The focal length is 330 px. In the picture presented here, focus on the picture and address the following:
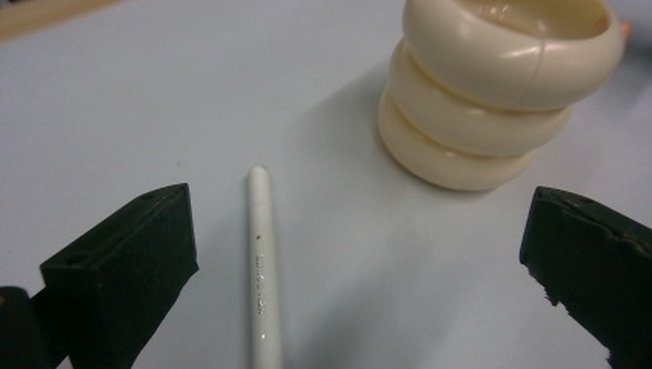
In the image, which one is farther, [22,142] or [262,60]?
[262,60]

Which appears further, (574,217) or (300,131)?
(300,131)

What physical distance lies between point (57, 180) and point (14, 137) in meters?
0.051

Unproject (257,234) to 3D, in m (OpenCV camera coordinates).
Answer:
(-0.036, 0.026, 0.174)

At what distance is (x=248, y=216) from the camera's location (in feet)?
0.627

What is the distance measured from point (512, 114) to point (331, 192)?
105mm

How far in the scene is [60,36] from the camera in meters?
0.273

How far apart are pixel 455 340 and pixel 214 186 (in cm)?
15.6

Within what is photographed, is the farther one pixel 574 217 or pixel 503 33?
pixel 503 33

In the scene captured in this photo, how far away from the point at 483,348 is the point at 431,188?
93mm

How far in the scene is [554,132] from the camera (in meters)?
0.172

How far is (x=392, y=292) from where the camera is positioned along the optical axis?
0.173 metres

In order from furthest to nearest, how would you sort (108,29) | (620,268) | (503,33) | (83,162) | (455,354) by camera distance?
1. (108,29)
2. (83,162)
3. (455,354)
4. (503,33)
5. (620,268)

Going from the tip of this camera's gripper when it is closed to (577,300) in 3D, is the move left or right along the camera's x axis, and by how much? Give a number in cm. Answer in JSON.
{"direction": "right", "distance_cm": 4.6}

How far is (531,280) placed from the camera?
0.596 feet

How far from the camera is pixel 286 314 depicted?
16.3 cm

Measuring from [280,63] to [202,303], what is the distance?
0.194 metres

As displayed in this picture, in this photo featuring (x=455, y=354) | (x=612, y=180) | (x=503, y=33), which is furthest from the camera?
(x=612, y=180)

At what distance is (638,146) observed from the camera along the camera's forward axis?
0.248 meters

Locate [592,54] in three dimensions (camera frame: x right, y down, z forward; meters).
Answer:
(0.109, -0.053, 0.135)

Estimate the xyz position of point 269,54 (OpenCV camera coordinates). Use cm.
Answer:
(-4.7, -10.9, 27.9)

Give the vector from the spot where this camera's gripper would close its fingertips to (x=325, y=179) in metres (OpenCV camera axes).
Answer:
(-0.010, -0.011, 0.097)

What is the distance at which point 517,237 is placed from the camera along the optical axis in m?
0.196

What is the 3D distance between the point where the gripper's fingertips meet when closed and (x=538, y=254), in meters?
0.054

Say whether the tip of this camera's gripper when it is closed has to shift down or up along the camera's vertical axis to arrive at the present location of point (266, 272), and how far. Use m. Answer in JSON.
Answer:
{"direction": "down", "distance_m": 0.036}

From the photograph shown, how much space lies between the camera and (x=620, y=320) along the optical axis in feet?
0.211

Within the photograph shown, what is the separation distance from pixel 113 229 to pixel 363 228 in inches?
5.60
